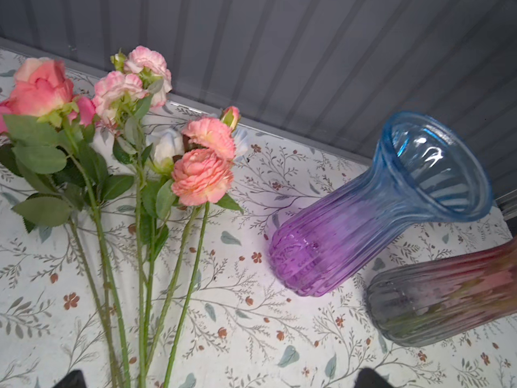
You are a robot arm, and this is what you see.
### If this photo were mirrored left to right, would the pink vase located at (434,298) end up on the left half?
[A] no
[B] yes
B

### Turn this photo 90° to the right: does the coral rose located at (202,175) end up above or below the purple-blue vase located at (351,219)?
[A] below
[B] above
B

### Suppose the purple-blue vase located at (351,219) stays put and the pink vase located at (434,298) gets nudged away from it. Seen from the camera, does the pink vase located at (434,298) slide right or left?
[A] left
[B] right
B

